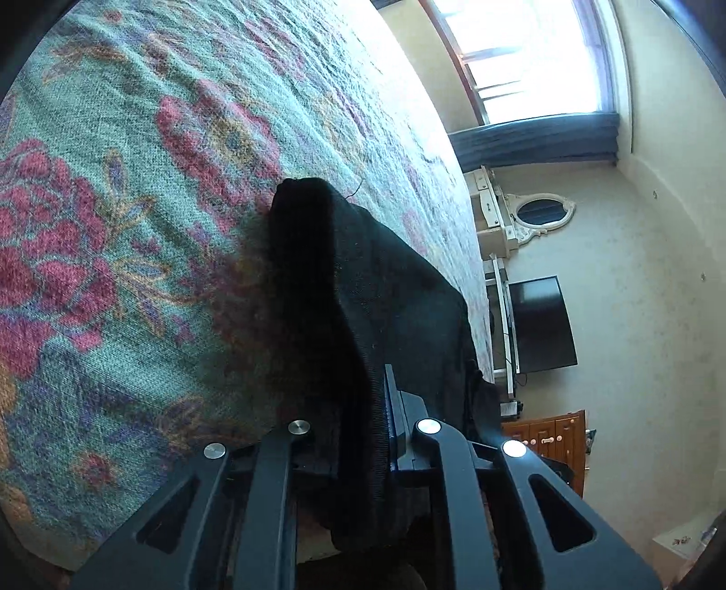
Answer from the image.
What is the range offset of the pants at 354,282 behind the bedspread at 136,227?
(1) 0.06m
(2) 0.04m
(1)
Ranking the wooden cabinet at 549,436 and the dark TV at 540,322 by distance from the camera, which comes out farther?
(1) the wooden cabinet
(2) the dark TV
(2)
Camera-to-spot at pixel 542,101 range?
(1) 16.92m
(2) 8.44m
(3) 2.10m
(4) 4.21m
(3)
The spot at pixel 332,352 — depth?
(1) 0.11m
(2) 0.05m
(1)
